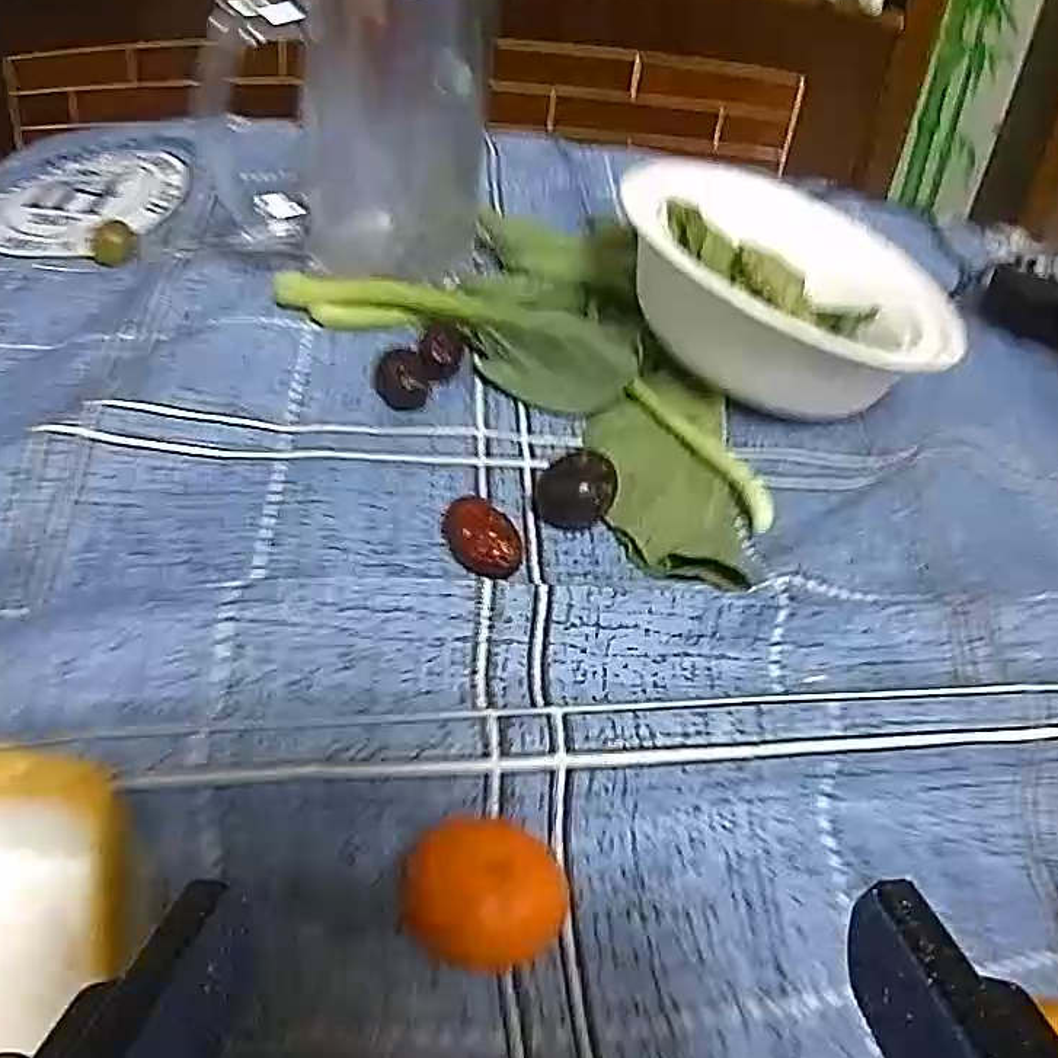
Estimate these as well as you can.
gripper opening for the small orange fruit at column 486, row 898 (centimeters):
4
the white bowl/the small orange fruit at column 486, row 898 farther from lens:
white bowl
